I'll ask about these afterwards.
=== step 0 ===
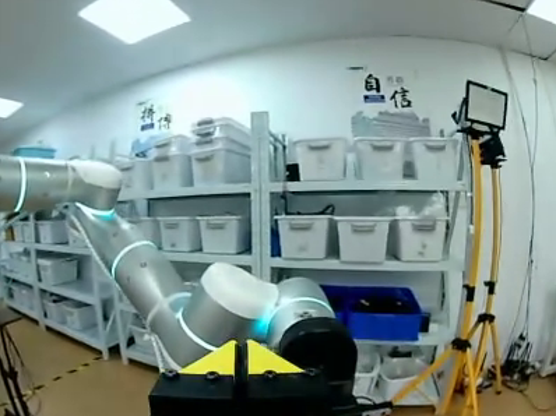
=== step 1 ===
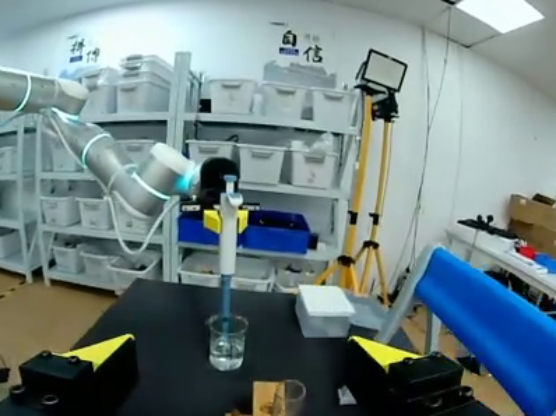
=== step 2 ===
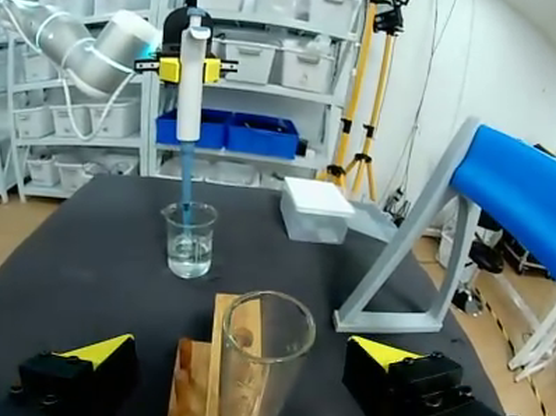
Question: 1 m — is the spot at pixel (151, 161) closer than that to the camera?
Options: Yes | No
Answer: No

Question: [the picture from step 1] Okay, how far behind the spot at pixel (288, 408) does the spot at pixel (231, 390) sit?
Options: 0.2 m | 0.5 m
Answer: 0.2 m

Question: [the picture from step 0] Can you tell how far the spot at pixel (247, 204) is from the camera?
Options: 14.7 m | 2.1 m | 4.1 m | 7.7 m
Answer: 2.1 m

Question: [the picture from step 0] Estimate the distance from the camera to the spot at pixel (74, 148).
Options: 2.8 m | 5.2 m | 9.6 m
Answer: 2.8 m

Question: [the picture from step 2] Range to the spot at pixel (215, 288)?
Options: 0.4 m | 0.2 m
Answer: 0.4 m

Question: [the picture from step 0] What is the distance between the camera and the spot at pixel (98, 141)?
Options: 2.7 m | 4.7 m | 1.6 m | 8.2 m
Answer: 2.7 m

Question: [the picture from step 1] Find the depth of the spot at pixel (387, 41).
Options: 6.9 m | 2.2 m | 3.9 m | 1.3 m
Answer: 2.2 m

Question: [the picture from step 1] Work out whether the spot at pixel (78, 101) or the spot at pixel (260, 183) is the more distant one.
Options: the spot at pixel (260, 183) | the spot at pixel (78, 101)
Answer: the spot at pixel (260, 183)

